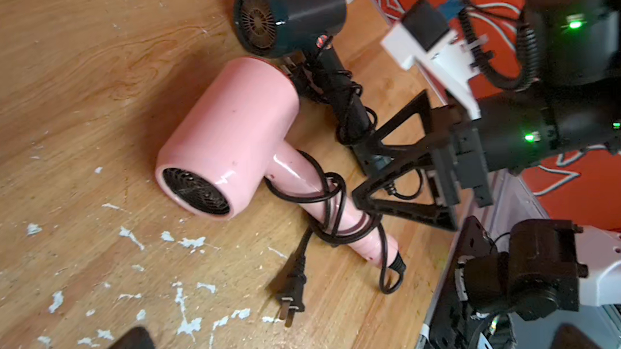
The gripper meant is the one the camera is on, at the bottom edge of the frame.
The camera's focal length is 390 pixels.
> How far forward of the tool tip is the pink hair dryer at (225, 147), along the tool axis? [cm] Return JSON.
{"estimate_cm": 18.0}
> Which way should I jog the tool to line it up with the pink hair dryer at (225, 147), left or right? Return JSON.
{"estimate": "left"}
